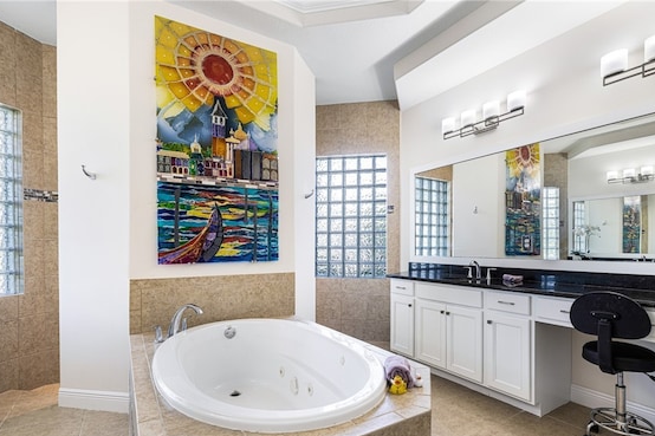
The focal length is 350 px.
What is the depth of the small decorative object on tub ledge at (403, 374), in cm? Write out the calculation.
Edges: (397, 355), (397, 394)
Real span: about 17.2 cm
Apparent span = 394 - 355 = 39 px
Distance = focal length * real span / apparent span = 350 * 17.2 / 39 = 154.4 cm
